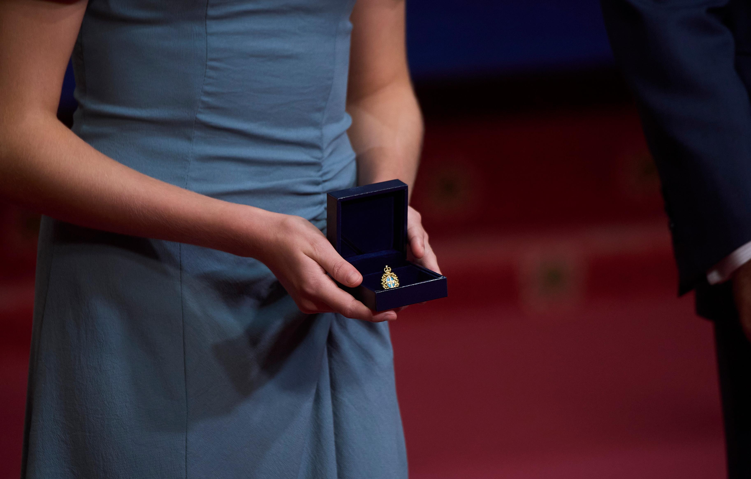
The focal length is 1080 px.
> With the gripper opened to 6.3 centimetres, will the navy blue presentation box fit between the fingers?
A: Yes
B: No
B
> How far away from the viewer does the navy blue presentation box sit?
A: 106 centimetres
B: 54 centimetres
A
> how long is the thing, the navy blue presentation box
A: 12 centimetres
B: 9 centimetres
A
